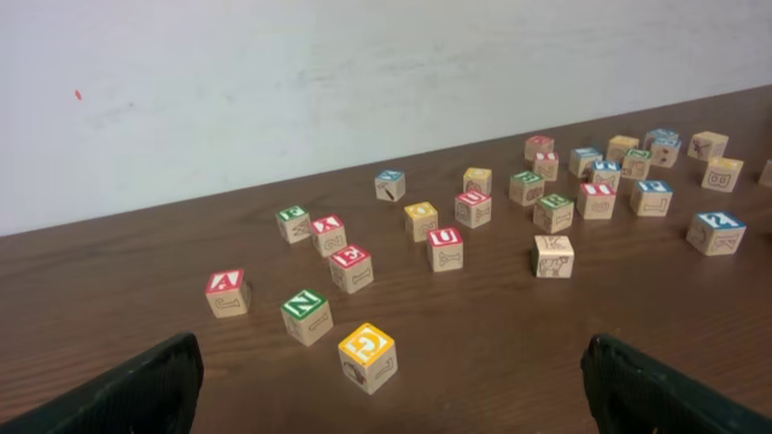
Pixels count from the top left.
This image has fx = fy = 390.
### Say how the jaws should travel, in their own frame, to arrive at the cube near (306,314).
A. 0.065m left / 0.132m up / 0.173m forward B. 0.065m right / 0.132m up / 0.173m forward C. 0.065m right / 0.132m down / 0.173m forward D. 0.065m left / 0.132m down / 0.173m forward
D

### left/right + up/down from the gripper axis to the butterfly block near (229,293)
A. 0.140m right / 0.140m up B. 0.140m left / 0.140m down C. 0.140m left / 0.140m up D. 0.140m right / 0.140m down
B

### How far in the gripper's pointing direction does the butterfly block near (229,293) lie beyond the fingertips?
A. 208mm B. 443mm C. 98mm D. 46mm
A

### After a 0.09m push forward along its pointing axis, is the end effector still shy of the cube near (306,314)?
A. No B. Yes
B

